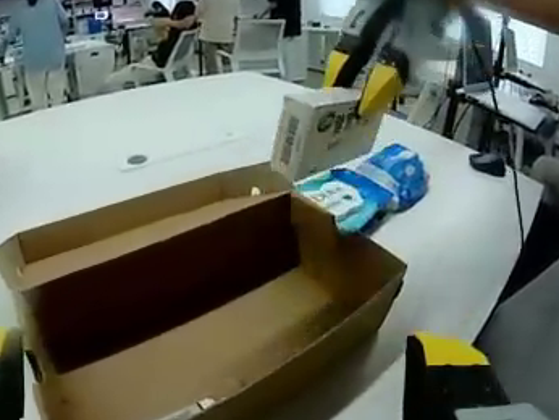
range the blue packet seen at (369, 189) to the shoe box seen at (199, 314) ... 30cm
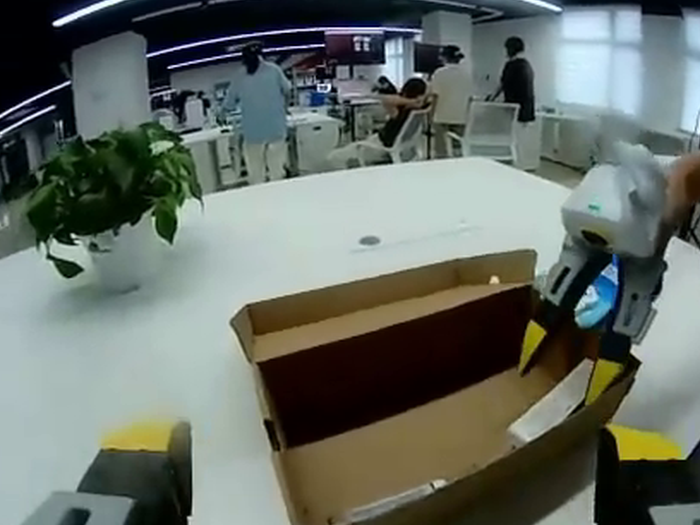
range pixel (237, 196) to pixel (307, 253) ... 49cm
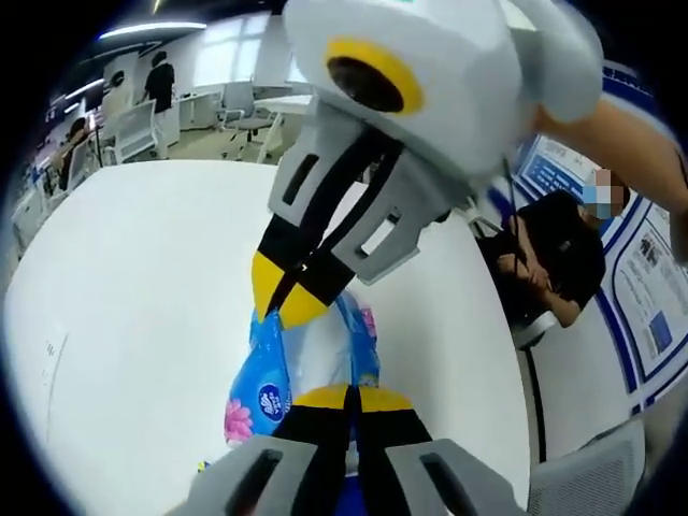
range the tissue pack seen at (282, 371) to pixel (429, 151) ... 12cm
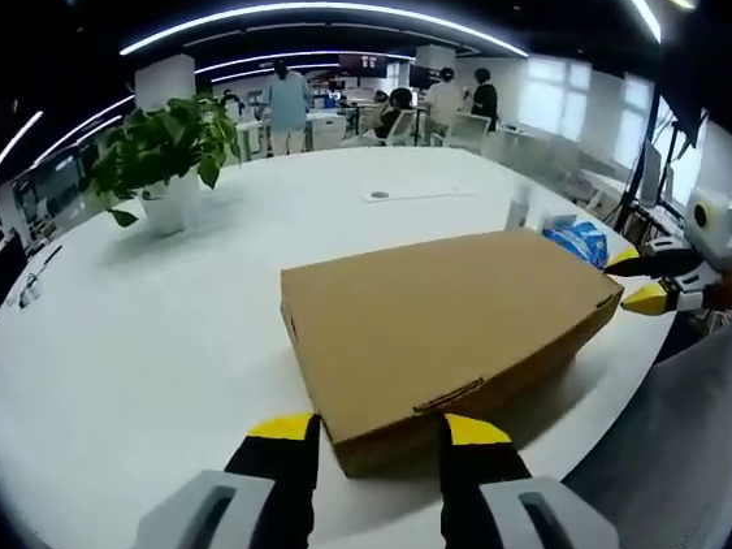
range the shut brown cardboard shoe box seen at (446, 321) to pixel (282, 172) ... 78cm
